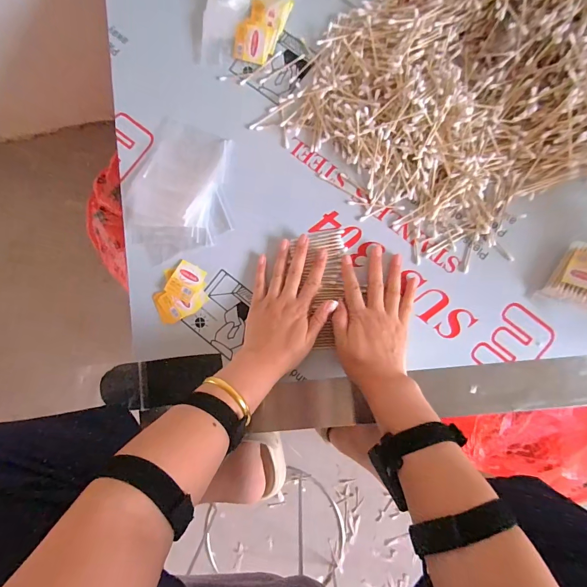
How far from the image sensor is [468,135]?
45.0cm

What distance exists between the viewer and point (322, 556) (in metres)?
0.817

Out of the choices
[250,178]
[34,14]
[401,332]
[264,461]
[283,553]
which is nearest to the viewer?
[401,332]

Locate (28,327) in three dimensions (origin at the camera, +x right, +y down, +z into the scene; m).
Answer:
(-0.827, 0.109, 1.026)

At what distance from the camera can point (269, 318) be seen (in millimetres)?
421

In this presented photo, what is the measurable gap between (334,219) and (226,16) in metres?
0.328

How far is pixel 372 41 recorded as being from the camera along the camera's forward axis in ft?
1.611

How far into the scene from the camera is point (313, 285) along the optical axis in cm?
44.1

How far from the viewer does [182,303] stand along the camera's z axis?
457mm

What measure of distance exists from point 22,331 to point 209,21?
101.1 centimetres

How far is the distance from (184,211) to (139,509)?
36.1cm

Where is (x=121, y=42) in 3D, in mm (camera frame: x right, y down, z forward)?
(-254, -364, 532)

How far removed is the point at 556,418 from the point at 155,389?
0.875 metres

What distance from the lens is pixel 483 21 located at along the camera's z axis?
19.03 inches

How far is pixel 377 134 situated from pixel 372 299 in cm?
20.7

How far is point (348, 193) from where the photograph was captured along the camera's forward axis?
1.571 ft

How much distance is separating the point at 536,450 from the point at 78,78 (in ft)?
5.188

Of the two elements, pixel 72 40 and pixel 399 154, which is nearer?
pixel 399 154

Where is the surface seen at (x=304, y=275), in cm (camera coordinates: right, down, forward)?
(1.4, -2.1, 45.6)

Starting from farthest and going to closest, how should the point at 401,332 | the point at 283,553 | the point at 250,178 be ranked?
the point at 283,553 > the point at 250,178 > the point at 401,332

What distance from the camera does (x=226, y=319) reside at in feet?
1.502

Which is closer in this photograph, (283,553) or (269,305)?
(269,305)
